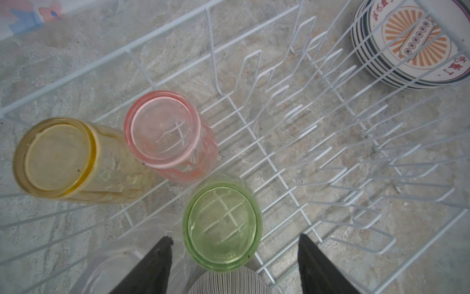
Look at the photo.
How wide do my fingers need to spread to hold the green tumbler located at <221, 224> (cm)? Approx. 6.2 centimeters
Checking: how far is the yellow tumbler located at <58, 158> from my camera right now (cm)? Approx. 13.3 centimeters
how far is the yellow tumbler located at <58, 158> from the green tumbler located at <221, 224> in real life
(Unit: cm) Approx. 14.0 centimeters
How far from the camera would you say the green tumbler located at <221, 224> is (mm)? Approx. 128 millimeters
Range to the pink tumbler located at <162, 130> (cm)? Approx. 14.0 centimeters
